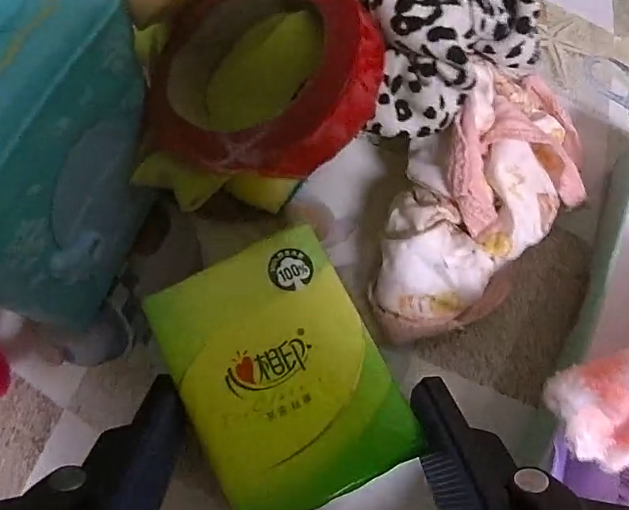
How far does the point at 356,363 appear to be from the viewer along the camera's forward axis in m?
0.11

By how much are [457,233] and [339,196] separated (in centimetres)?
4.5

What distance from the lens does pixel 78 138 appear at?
0.305 feet

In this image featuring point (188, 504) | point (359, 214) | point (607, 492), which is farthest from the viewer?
point (359, 214)

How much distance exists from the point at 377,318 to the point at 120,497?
85mm

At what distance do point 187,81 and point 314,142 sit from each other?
0.126 feet

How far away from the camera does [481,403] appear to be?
131 millimetres

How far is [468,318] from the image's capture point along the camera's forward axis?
129mm

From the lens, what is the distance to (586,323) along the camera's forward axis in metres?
0.11

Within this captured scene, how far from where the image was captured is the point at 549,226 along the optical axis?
128 mm

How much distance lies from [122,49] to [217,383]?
0.08 m

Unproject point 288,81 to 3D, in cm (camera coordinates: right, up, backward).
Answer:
(-0.5, 3.7, -10.0)

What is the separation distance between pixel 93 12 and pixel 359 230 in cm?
10.0

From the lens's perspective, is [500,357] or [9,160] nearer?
[9,160]

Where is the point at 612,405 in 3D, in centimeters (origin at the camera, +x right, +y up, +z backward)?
(5.8, -2.9, -7.8)

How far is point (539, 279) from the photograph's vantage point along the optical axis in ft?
0.48

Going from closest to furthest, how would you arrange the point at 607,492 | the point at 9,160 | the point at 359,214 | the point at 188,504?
the point at 9,160 → the point at 607,492 → the point at 188,504 → the point at 359,214

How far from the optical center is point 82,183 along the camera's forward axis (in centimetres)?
10.2

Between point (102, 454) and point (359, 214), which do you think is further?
point (359, 214)

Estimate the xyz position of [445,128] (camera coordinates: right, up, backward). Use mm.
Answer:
(34, 33, -122)

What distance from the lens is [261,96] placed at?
10.3cm

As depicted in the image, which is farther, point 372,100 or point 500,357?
point 500,357

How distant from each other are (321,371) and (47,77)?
0.273ft
